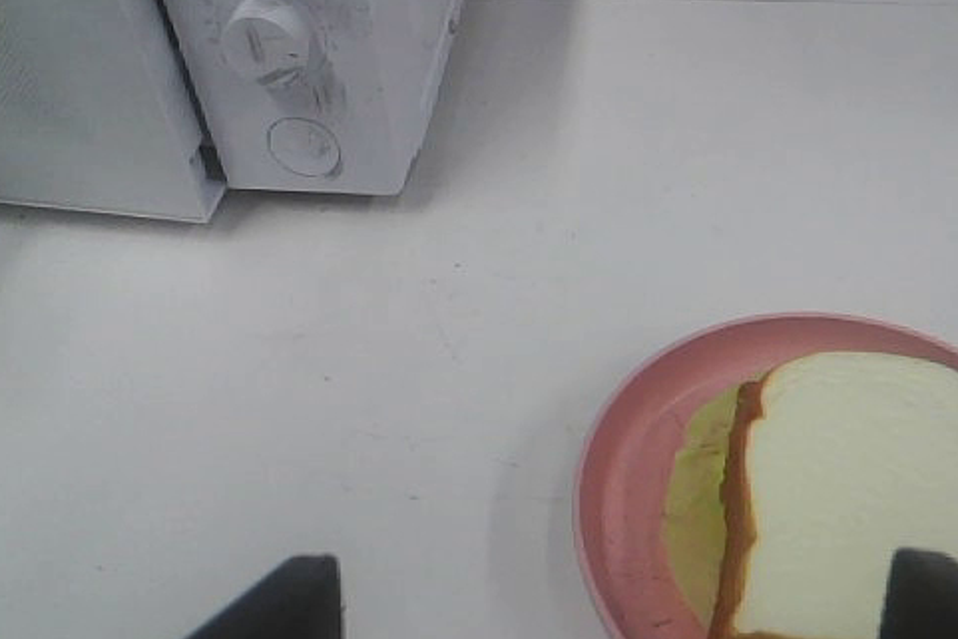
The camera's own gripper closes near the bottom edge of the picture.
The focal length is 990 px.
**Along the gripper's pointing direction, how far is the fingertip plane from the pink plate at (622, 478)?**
27.3 cm

